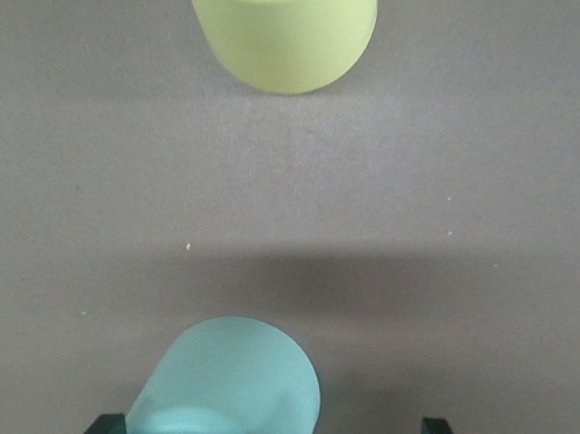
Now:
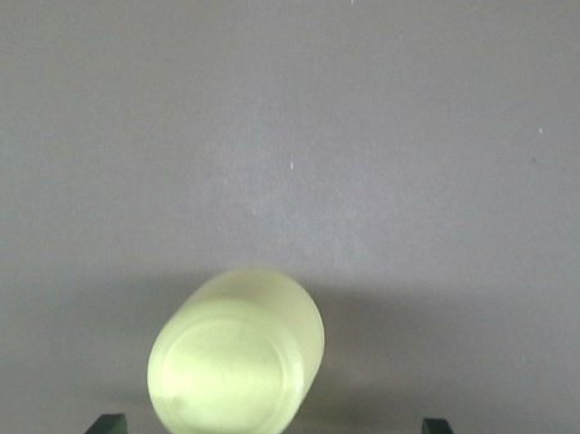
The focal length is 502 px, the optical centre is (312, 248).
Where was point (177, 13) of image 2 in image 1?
out of view
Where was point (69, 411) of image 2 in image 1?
[81, 116]
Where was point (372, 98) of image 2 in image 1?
out of view
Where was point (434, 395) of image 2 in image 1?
[515, 46]
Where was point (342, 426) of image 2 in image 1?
[406, 96]
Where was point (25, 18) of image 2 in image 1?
out of view
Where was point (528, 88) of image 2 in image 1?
out of view
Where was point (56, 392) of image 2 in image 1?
[63, 95]
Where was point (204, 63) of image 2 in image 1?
out of view
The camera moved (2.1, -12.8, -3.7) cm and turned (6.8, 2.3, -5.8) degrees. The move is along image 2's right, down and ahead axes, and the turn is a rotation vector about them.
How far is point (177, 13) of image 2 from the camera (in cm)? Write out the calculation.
In image 1: out of view, so can't triangulate
Estimated depth ≈ 26.4 cm
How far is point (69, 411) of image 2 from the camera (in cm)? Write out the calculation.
In image 1: (81, 116)
Lens distortion: small
Without the rotation = (81, 116) rotated by (-6.8, -2.3, 5.8) degrees = (74, 153)
Shift in y = 153 − 411 = -258 px
Pixels from centre = 153 − 248 = -95 px
Depth = (focal length × move down − pixels from centre × move ahead) ÷ shift = (502 × (-12.8) − (-95) × (-3.7)) ÷ (-258) = (-6425.6 − 351.5) ÷ (-258) = -6777.1 ÷ (-258) = 26.3 cm
